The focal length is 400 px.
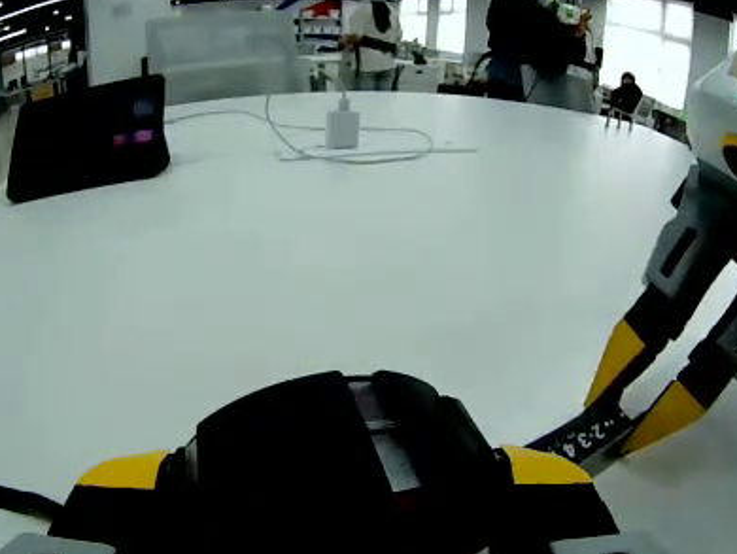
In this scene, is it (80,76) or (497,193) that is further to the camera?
(80,76)

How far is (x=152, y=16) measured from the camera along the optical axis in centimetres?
340.8

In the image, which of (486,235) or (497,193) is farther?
(497,193)

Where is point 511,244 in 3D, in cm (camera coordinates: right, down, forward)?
(12.7, -2.8, 34.0)

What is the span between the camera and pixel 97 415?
6.32 inches

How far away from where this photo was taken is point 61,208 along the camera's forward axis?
14.01 inches

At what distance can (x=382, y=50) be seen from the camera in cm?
252.0

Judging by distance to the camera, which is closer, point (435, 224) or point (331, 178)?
point (435, 224)

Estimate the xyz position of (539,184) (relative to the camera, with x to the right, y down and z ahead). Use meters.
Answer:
(0.231, -0.123, 0.494)

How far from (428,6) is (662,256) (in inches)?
261.98

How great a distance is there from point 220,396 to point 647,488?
8.85 inches

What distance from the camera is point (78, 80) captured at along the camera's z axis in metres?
3.548

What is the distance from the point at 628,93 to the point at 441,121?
3903 millimetres

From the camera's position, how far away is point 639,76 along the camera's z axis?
165.05 inches

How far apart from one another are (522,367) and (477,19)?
259.51 inches

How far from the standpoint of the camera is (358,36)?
248.0cm

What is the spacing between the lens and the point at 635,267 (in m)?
0.325
